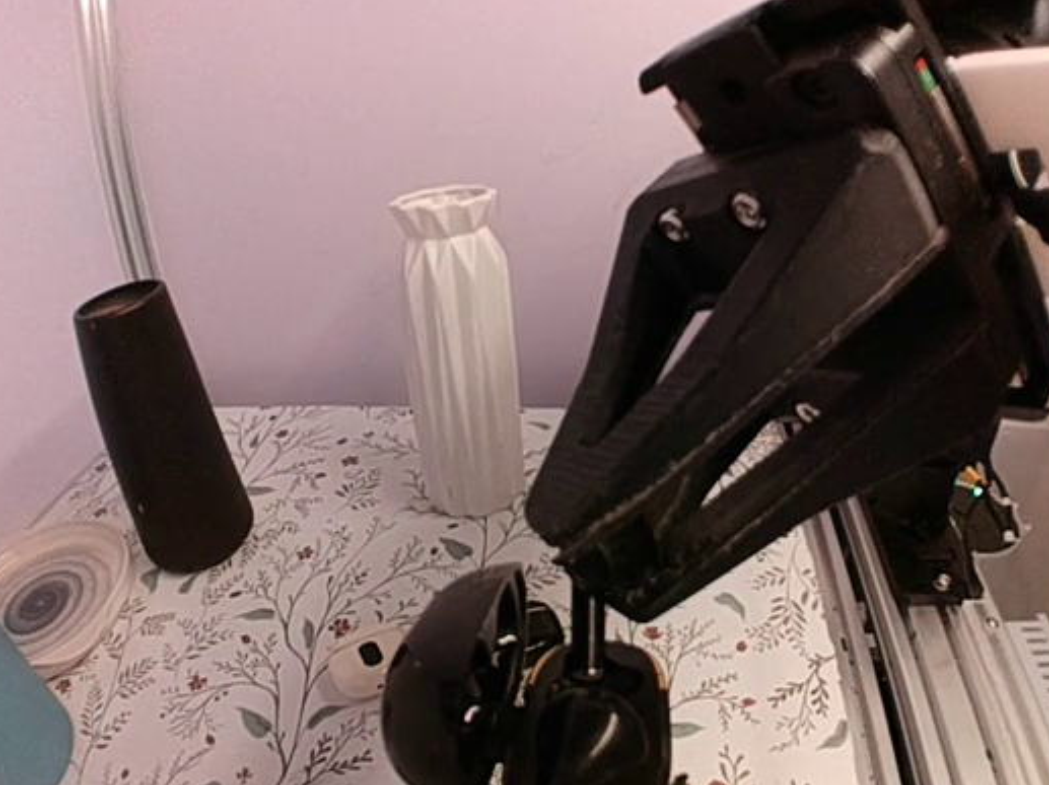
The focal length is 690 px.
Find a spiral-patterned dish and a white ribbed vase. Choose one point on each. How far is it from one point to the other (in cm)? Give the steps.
Spiral-patterned dish: at (31, 587), depth ≈ 44.4 cm
White ribbed vase: at (461, 349), depth ≈ 45.7 cm
Offset in the image plane ≈ 41.6 cm
Depth offset = 45.7 - 44.4 = 1.3 cm
Total distance = sqrt(offset in the image plane^2 + depth offset^2) = sqrt(41.6^2 + 1.3^2) = 41.6 cm
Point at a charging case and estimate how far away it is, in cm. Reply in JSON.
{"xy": [585, 773], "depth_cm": 8.2}
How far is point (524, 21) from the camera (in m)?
0.519
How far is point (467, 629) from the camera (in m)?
0.092
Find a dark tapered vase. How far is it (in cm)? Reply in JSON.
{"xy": [159, 424], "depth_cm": 41.6}
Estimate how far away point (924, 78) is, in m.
0.090
